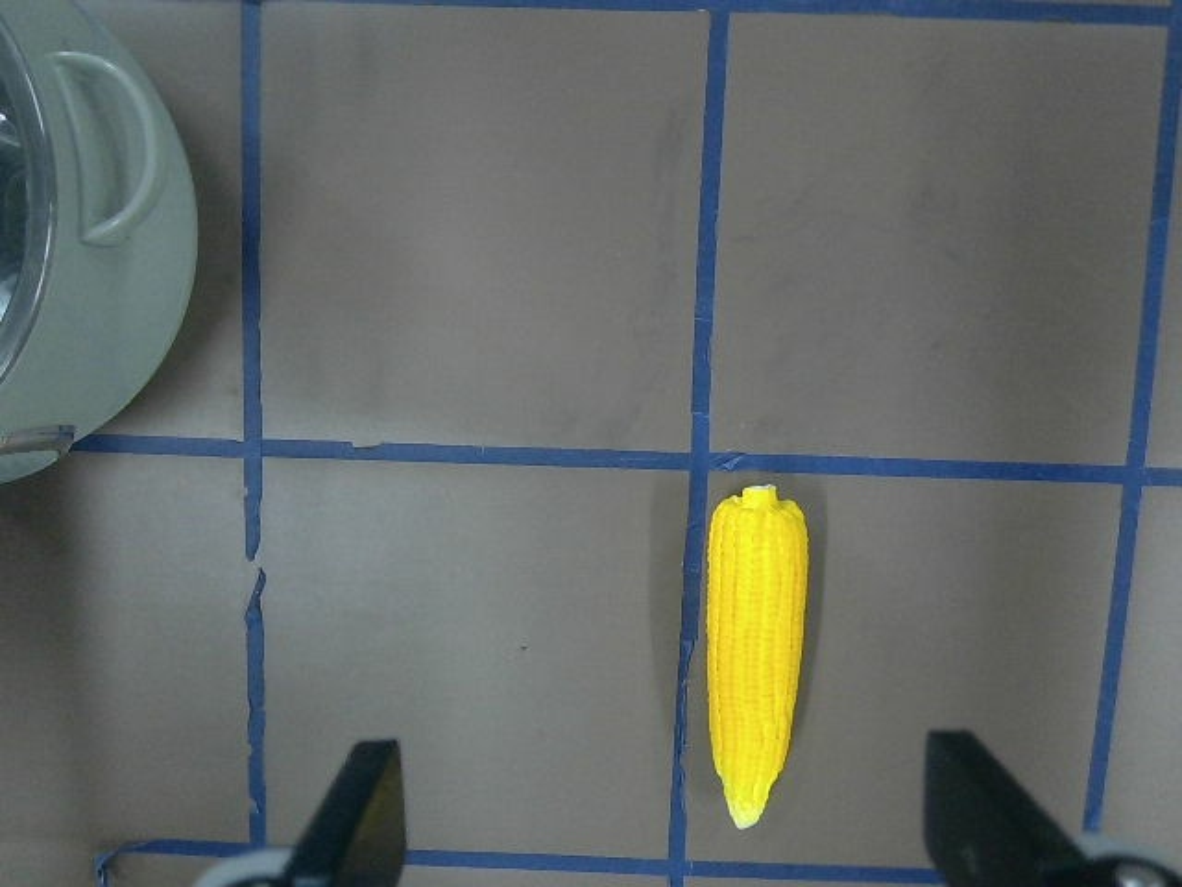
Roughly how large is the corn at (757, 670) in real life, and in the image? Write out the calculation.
Actual span ≈ 18.0 cm
Endpoints: (757, 486), (757, 819)
Span in pixels = 819 - 486 = 333 px
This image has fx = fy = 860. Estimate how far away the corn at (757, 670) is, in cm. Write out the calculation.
Depth = focal length · actual span / span in pixels = 860 · 18.0 / 333 = 46.5 cm
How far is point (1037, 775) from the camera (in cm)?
48.3
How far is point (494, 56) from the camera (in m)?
0.44
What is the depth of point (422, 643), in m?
0.48
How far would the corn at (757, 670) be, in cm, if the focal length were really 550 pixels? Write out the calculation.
Depth = focal length · actual span / span in pixels = 550 · 18.0 / 333 = 29.7 cm
